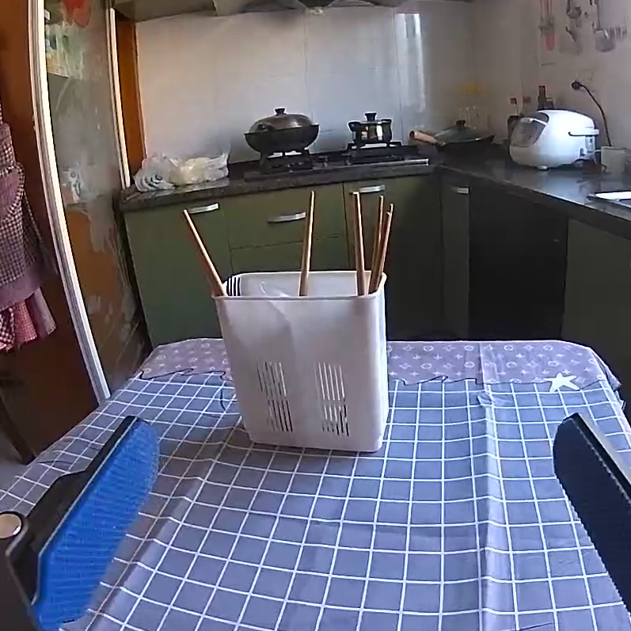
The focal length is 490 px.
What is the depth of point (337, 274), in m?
0.439
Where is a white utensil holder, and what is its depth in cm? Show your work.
Position in the image: (307, 361)
Opposite edges: (229, 364), (387, 360)
Span in the image = sqrt((387 - 229)^2 + (364 - 360)^2) = 158 px
True span ≈ 14.1 cm
Distance = focal length * true span / span in the image = 490 * 14.1 / 158 = 43.7 cm
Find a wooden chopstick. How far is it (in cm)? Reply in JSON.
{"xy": [215, 286], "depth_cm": 40.2}
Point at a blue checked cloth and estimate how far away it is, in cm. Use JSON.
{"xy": [413, 615], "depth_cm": 26.4}
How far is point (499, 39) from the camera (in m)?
2.101
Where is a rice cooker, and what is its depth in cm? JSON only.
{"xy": [545, 139], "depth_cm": 155.1}
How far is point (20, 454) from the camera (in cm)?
141.2
